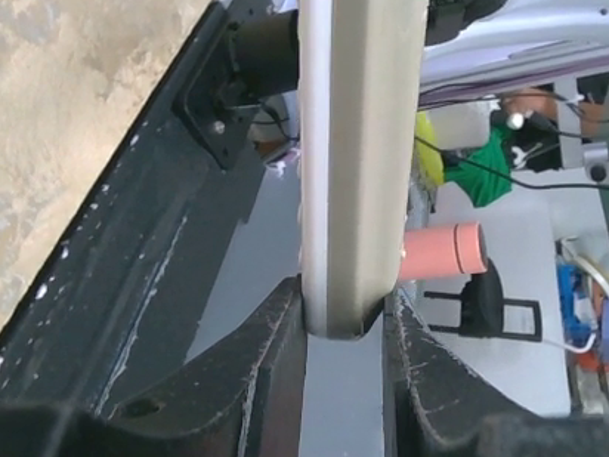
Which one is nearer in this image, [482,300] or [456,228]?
[456,228]

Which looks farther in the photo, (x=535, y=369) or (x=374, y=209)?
(x=535, y=369)

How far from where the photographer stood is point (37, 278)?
30.5 centimetres

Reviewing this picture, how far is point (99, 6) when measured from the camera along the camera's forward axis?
361mm

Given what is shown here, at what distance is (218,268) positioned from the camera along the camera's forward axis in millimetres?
427

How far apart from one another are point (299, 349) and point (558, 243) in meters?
3.049

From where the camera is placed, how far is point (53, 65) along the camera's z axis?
0.325m

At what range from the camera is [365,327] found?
0.435 feet

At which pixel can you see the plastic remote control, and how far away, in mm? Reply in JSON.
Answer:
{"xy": [359, 58], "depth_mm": 109}

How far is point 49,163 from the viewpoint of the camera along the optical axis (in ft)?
1.035

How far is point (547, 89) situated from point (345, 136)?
74.8 cm

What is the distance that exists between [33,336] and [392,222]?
22.7cm

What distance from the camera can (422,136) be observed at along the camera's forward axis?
958mm

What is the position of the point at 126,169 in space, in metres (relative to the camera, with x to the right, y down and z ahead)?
(-0.106, -0.036, 0.361)

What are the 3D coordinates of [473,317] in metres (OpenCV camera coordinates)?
(0.602, 0.315, 2.010)

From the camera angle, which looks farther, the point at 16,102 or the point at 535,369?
the point at 535,369

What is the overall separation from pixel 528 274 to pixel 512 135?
1303 millimetres

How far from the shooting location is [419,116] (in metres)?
0.935
